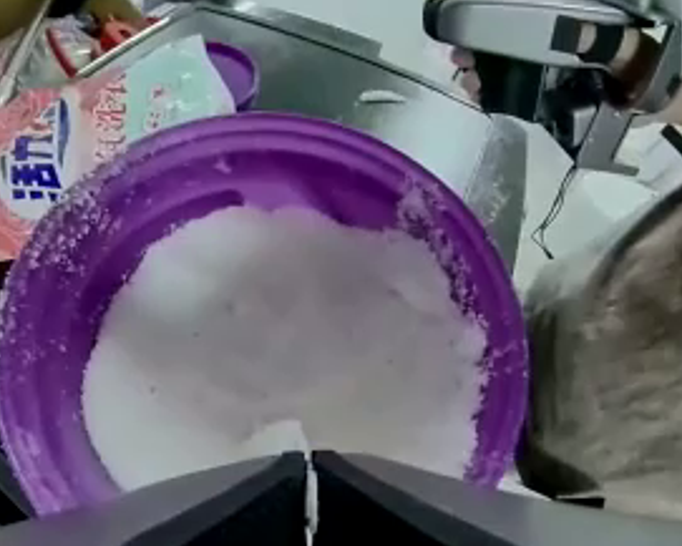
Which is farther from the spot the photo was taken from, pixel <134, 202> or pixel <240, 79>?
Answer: pixel <240, 79>
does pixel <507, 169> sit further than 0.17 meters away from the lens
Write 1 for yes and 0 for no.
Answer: 1
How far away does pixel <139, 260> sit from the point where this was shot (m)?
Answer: 0.16
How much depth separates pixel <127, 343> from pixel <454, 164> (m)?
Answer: 0.24
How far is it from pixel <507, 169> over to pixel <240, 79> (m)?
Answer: 0.32
